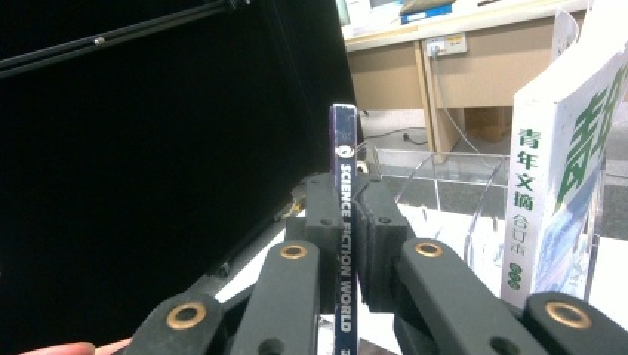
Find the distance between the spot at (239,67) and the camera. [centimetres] That's 122.3 cm.
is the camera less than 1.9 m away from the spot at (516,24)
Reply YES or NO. YES.
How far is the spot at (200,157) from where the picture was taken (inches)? The spot at (200,157) sits about 45.4 in away.
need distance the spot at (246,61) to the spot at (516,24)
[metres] Straight line: 1.048 m.
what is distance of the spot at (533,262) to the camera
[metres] I'd say 0.170 m.
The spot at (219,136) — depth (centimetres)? Around 119.8 cm.
